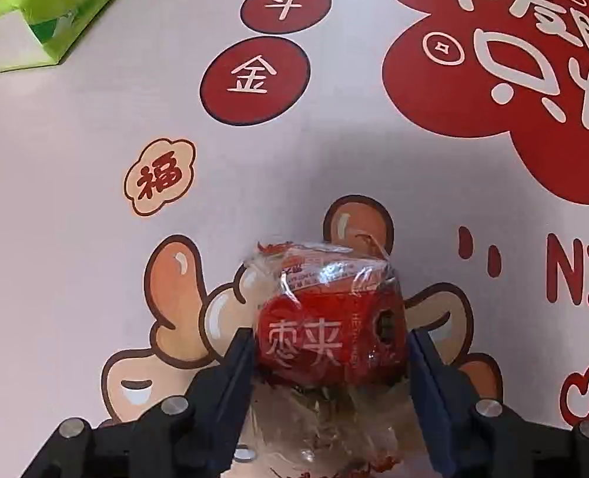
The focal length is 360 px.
<question>i need the depth for point 469,461
Give it in inches.</question>
<answer>2.4 inches.</answer>
<question>Point 218,193 further away than point 168,445?</question>
<answer>Yes.</answer>
<question>Could you estimate how far point 250,445 is from the camera (inches)?</question>
<answer>4.5 inches.</answer>
<question>So how far is point 199,147 from point 208,178 (inches)?</question>
<answer>0.7 inches.</answer>
<question>Which is the more faraway one, point 442,278 or point 208,178?</question>
<answer>Point 208,178.</answer>
<question>Please verify whether the lens is less than 10 inches from point 199,147.</question>
<answer>Yes.</answer>
<question>How far apart, point to point, are point 442,278 and point 218,193 (inches)?</question>
<answer>3.7 inches.</answer>
